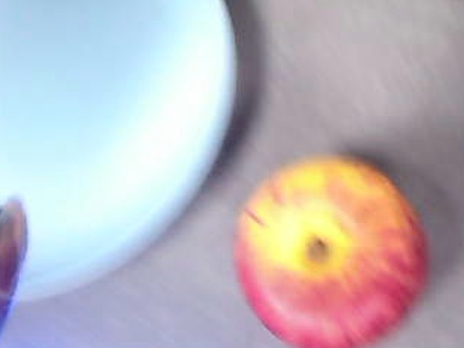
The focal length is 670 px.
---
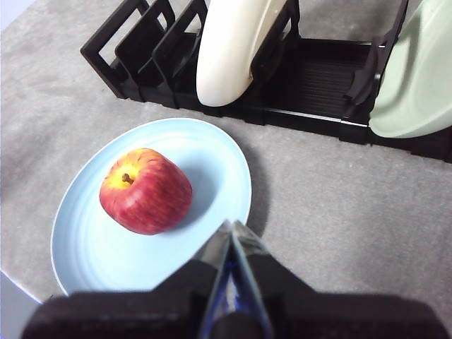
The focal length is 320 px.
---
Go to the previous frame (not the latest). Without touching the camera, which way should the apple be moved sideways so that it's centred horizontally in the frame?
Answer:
left
